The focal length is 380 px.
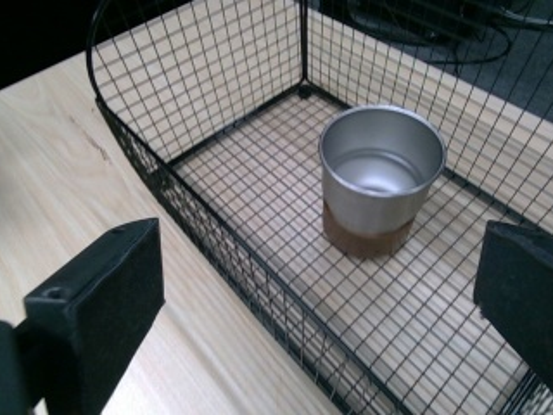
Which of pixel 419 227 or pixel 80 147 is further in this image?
pixel 80 147

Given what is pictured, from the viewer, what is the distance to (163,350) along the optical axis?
26.3 cm

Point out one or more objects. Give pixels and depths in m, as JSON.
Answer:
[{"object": "metal cup", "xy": [381, 170], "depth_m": 0.286}]

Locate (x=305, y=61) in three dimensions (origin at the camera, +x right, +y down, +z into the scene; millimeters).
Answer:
(30, -153, 392)

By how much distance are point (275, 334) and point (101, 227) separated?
7.13 inches

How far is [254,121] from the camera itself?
39.0 centimetres

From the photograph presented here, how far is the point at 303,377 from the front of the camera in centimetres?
24.6

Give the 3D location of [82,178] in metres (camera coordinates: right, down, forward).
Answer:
(-0.188, -0.028, 0.364)

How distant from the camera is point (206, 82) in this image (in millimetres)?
439

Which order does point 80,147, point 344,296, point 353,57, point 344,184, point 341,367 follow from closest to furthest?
point 344,184 < point 341,367 < point 344,296 < point 80,147 < point 353,57

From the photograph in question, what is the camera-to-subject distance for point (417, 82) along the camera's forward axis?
40.9cm

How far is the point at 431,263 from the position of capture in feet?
0.927

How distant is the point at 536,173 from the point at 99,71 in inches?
19.40

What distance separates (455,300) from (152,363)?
0.710ft

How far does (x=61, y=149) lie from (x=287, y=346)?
31.0 centimetres

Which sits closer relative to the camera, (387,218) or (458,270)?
(387,218)

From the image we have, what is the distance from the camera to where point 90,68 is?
256mm

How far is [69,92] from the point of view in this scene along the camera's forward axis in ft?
1.468
